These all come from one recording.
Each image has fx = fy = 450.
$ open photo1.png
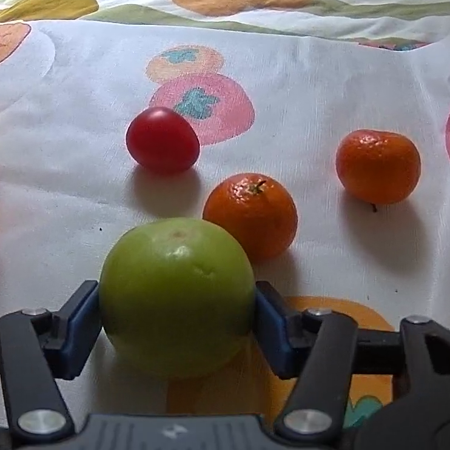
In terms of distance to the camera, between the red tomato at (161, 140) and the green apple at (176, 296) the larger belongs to the red tomato.
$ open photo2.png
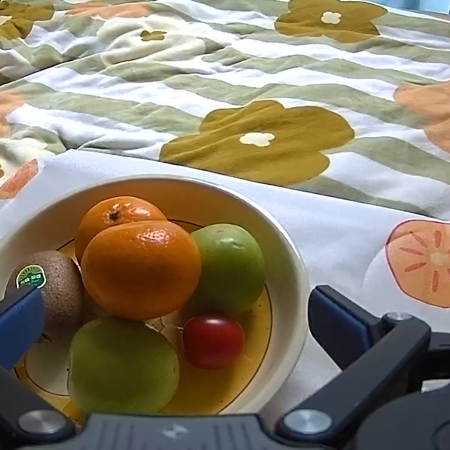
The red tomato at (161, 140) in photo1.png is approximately 3.6 cm in width.
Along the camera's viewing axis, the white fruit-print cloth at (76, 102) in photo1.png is 26.3 cm out.
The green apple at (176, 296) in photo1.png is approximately 4.3 cm in width.
